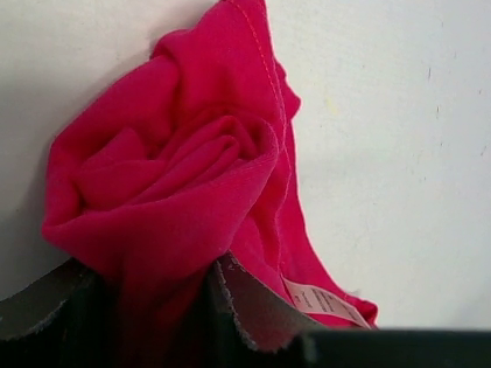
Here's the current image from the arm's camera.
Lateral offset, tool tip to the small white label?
right 0.068 m
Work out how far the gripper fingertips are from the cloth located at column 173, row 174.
approximately 0.025 m
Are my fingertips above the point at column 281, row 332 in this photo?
yes
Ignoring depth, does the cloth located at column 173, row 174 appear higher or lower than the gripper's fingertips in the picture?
higher
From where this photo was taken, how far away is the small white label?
approximately 0.216 m
